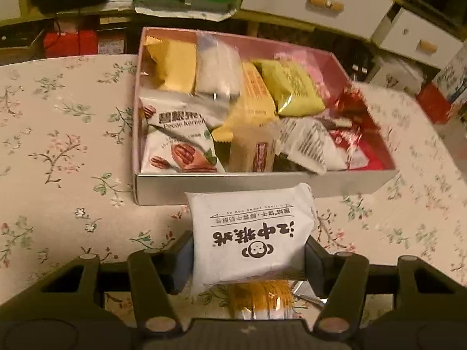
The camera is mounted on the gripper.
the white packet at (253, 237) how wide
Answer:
2.3 inches
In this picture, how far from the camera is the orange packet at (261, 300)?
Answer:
7.7 inches
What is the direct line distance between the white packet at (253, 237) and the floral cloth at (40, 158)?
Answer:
8.0 inches
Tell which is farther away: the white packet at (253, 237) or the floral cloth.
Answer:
the floral cloth
